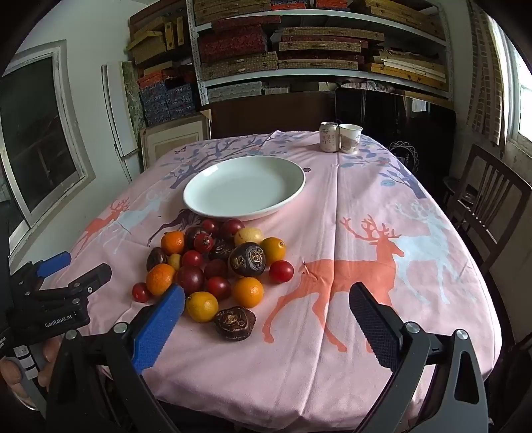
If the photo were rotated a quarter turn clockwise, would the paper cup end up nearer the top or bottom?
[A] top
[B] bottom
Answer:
[B]
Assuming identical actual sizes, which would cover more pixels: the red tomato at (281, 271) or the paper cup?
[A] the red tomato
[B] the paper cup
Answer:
[A]
